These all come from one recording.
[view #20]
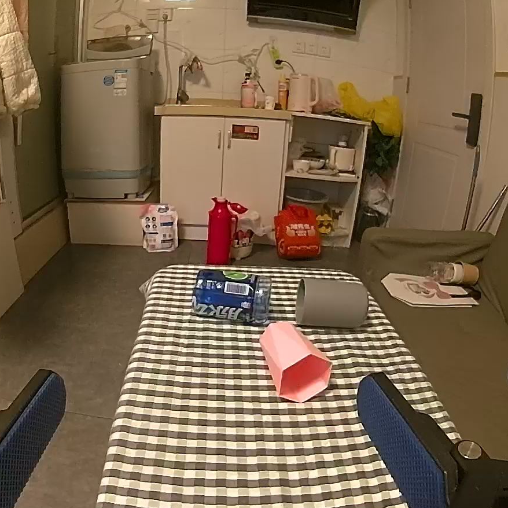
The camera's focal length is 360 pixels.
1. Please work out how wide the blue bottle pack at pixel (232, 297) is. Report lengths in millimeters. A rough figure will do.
73 millimeters
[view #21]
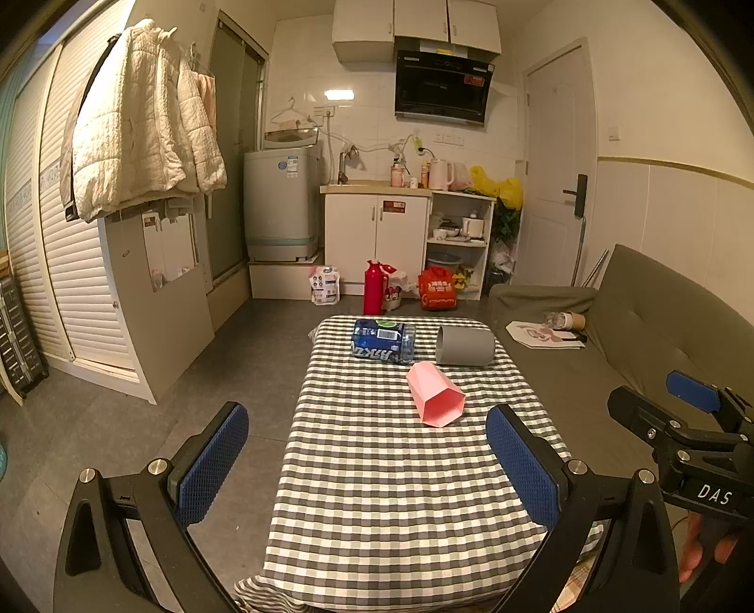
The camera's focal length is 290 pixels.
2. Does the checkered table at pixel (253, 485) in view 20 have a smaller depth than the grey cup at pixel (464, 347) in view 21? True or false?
true
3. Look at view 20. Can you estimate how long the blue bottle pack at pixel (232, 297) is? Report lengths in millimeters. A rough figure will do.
112 millimeters
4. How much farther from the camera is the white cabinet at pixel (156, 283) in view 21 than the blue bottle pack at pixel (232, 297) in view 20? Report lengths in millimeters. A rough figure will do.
494 millimeters
